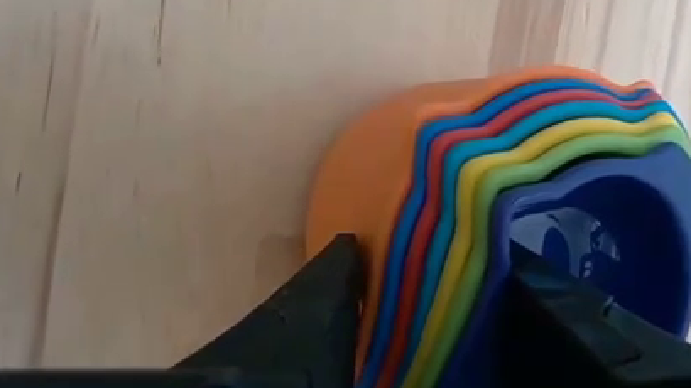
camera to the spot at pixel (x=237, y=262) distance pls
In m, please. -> 0.146
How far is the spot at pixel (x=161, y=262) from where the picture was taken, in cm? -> 13.8
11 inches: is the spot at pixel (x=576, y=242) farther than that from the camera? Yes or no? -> no
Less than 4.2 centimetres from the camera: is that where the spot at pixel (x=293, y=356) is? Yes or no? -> no
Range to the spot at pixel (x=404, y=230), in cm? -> 9.3
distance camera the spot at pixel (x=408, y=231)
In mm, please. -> 93
